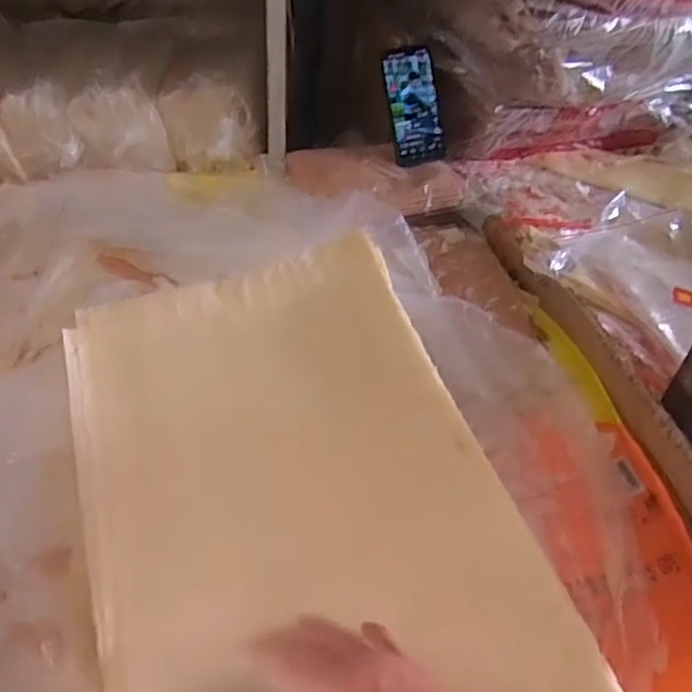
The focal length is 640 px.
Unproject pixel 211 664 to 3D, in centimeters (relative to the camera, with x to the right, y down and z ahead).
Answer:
(-9.0, 21.4, 43.5)

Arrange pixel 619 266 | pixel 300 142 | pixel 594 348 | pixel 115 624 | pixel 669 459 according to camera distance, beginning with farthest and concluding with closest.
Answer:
pixel 300 142 > pixel 619 266 > pixel 594 348 > pixel 669 459 > pixel 115 624

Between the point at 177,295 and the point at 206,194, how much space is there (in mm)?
230

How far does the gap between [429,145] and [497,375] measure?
427 mm

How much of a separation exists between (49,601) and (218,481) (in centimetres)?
15.7

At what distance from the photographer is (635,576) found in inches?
21.08

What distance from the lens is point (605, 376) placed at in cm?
62.0

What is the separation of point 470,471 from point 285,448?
6.66 inches

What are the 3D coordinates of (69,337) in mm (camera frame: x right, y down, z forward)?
(-275, -8, 640)

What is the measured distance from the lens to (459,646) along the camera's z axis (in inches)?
18.19

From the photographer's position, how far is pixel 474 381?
634 mm

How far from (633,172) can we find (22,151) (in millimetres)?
860

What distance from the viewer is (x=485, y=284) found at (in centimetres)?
78.5

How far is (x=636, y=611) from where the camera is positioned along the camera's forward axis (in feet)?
1.72

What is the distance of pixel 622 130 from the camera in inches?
38.18

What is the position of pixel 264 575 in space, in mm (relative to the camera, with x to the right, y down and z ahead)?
(-65, 181, 511)

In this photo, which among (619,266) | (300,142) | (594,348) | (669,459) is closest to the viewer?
(669,459)

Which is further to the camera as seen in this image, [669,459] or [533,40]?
[533,40]

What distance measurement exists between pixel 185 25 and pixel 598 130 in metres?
0.69

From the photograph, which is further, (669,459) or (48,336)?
(48,336)

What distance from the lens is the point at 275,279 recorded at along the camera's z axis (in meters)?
0.69

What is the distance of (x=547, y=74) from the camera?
2.690 feet

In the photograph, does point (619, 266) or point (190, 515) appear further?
point (619, 266)
